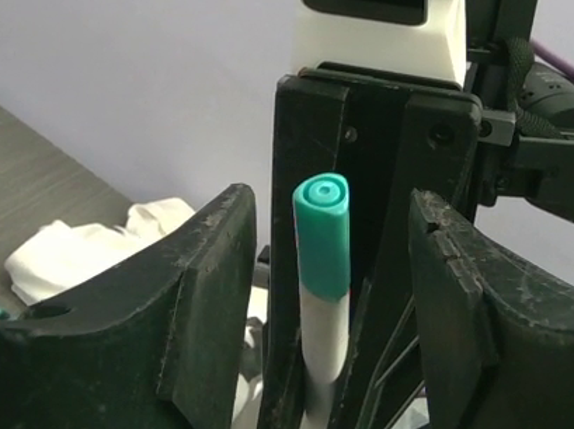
> the small teal pen cap, width
I need it in centimeters. Tell me briefly.
1.1 cm wide.
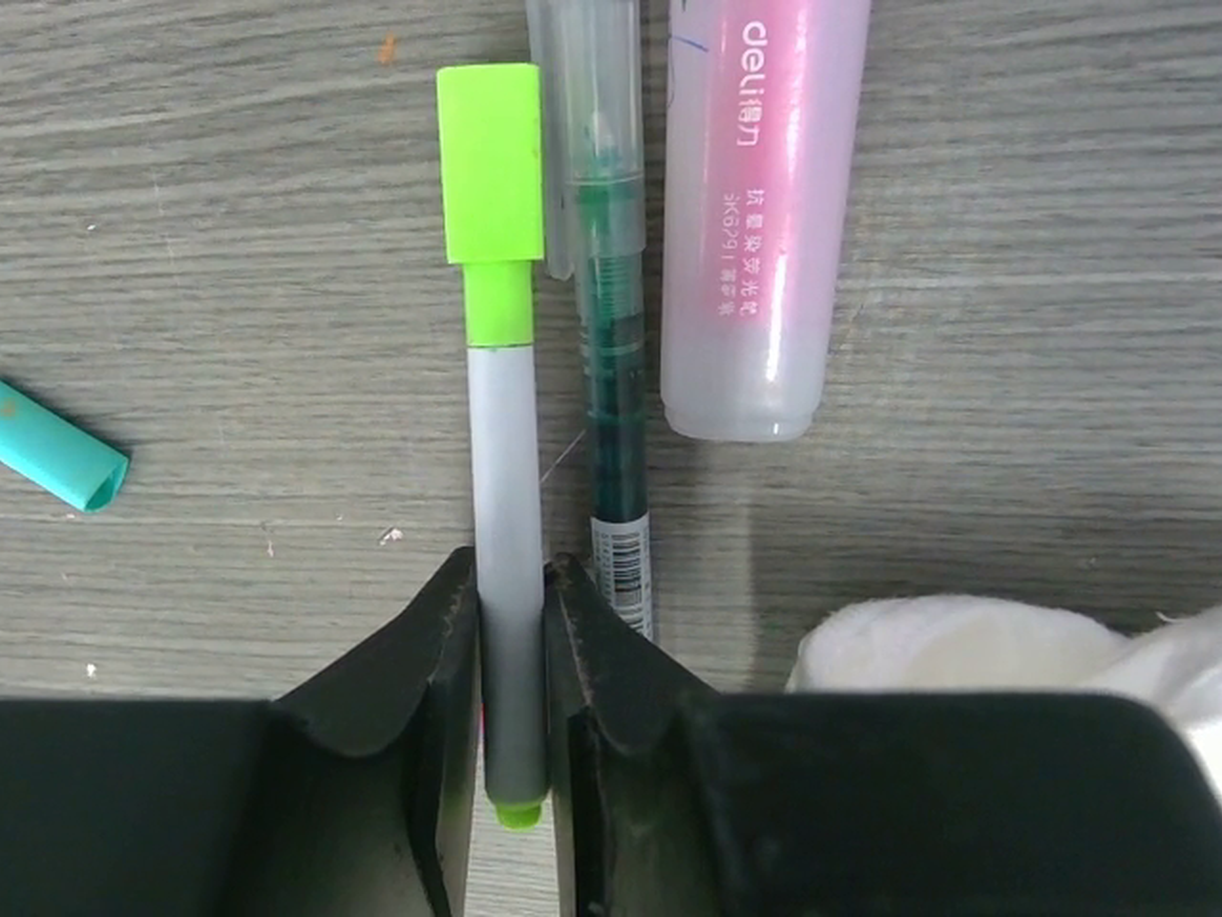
> the bright green cap at (x=491, y=90), width
I need it in centimeters. Tell me briefly.
1.2 cm wide.
